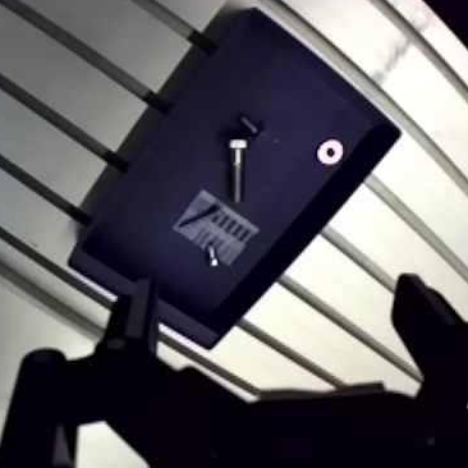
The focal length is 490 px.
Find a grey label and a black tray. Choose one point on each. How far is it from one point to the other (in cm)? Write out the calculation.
Grey label: pixel (219, 223), depth ≈ 34.4 cm
Black tray: pixel (164, 205), depth ≈ 33.9 cm
Gap in the image plane ≈ 4.0 cm
Depth gap = 34.4 - 33.9 = 0.5 cm
Distance = sqrt(gap in the image plane^2 + depth gap^2) = sqrt(4.0^2 + 0.5^2) = 4.0 cm
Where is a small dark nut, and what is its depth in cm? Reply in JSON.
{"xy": [249, 122], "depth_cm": 31.1}
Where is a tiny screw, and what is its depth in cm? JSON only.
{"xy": [212, 257], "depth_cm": 35.0}
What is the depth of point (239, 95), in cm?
30.8
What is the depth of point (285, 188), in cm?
33.4
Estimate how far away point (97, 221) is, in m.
0.320
